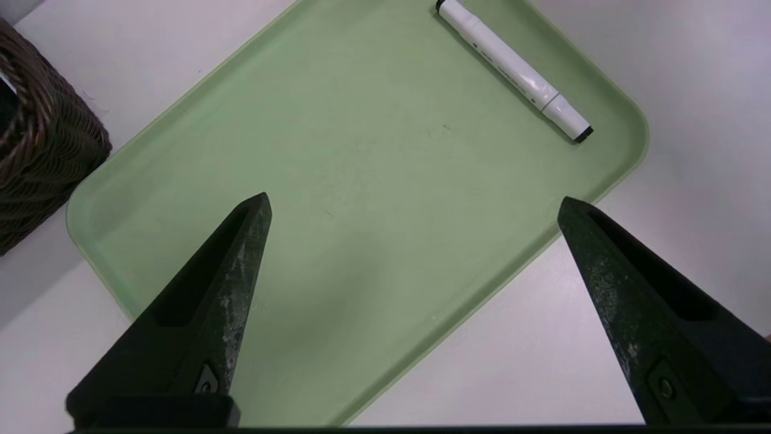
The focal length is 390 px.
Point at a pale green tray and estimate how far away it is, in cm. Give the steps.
Location: (181, 181)
Edges: (238, 49), (473, 312)
Size in pixels = √((473 − 238)² + (312 − 49)²) = 353 px
True size ≈ 27.4 cm
Distance = focal length × true size / size in pixels = 390 × 27.4 / 353 = 30.3 cm
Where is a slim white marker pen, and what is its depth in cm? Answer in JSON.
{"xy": [515, 69], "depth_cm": 28.3}
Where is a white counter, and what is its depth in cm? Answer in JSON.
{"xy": [692, 91], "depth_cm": 28.8}
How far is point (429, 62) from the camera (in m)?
0.304
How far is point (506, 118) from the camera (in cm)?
29.4
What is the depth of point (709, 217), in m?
0.275
